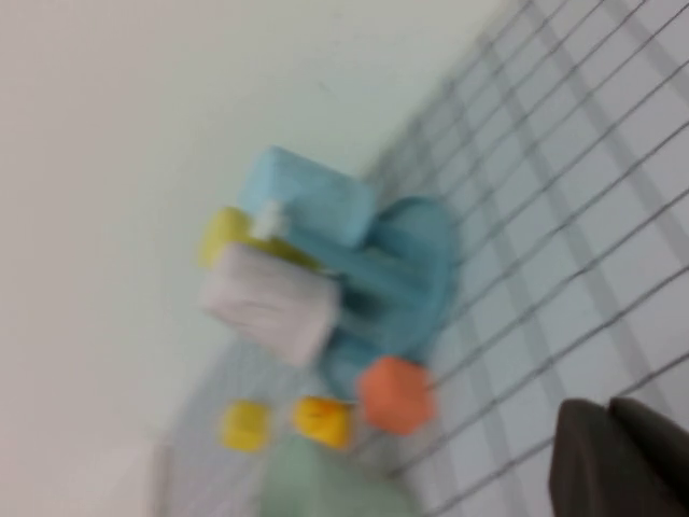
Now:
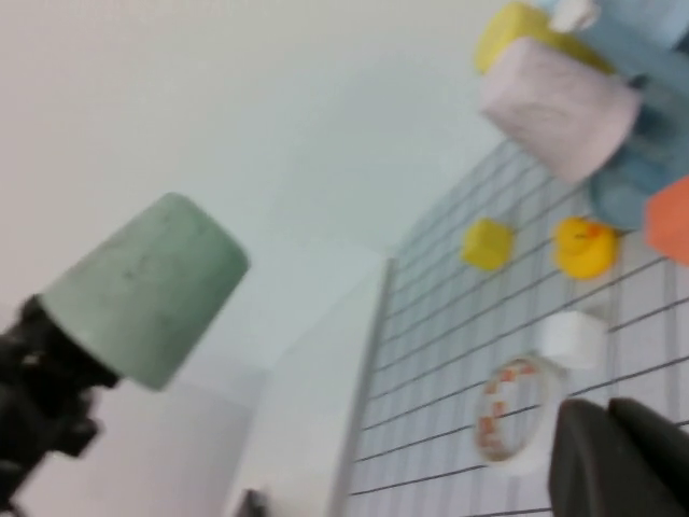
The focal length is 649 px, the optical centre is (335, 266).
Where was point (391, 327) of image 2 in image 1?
out of view
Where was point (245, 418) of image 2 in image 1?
out of view
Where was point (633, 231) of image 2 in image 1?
[356, 405]
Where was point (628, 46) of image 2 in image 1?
[319, 249]
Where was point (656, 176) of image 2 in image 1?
[369, 351]
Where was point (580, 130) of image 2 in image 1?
[294, 321]
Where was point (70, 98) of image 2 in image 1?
out of view
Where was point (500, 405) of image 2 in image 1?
out of view
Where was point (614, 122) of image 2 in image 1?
[321, 311]
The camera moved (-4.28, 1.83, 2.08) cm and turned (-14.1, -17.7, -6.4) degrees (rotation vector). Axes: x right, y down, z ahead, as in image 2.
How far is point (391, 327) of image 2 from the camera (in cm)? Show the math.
Same point in image 1: out of view, so can't triangulate
Estimated depth ≈ 82.7 cm
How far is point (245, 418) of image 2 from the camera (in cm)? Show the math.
Same point in image 1: out of view, so can't triangulate
Estimated depth ≈ 154.4 cm
